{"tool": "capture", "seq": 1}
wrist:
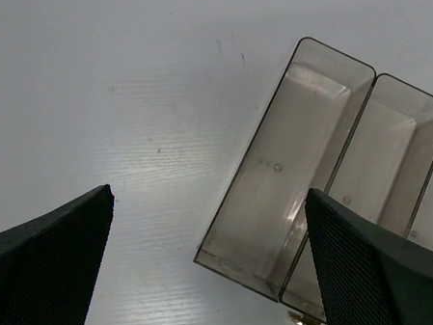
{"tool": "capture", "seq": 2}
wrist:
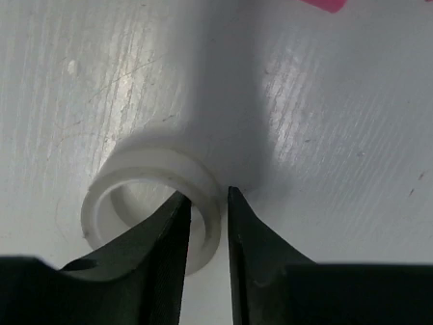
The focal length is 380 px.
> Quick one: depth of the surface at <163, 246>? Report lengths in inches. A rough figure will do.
4
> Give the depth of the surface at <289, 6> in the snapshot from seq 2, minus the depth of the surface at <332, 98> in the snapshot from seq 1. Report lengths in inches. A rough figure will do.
-11
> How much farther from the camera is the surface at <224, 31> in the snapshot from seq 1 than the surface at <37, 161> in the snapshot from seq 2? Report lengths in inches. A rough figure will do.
10
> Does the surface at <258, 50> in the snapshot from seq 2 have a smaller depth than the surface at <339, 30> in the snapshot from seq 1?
Yes.
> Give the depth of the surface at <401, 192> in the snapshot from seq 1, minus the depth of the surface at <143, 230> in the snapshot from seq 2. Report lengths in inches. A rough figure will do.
10
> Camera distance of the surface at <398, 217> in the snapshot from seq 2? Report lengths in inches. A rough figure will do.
6
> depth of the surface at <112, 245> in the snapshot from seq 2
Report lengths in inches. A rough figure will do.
4
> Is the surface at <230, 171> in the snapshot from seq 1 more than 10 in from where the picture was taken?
Yes.
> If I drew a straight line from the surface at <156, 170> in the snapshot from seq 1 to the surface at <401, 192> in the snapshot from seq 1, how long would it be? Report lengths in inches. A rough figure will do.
10
